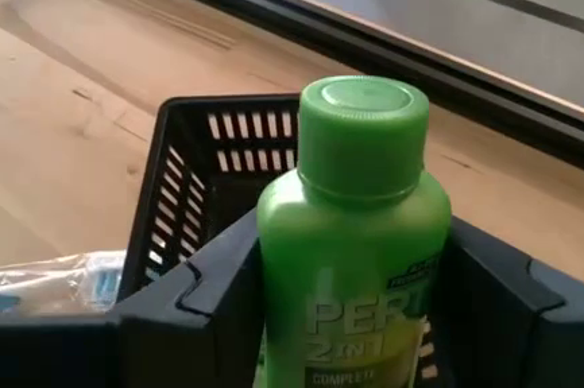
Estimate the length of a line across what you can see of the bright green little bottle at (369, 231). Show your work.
Actual size ≈ 3.5 cm
Endpoints: (258, 231), (448, 231)
Size in pixels = 448 − 258 = 190 px
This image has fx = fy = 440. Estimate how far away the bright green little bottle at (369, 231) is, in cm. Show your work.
Depth = focal length × actual size / size in pixels = 440 × 3.5 / 190 = 8.1 cm
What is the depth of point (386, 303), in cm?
7.9
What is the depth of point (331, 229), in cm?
7.5
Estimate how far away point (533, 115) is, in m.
0.238
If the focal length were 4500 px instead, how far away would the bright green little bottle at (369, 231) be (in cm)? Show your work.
Depth = focal length × actual size / size in pixels = 4500 × 3.5 / 190 = 82.9 cm
